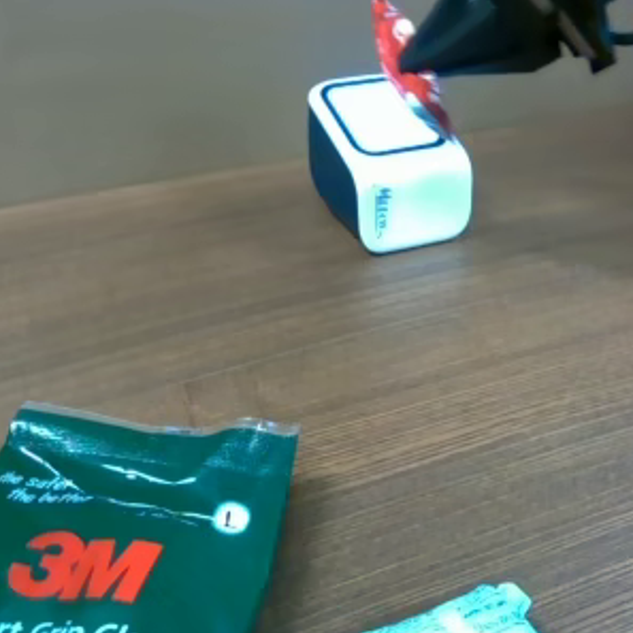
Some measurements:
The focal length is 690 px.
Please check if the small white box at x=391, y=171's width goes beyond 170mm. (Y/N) N
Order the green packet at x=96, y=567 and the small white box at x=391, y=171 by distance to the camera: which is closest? It's the green packet.
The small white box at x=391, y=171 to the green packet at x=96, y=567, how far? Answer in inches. My estimate is 12.5in.
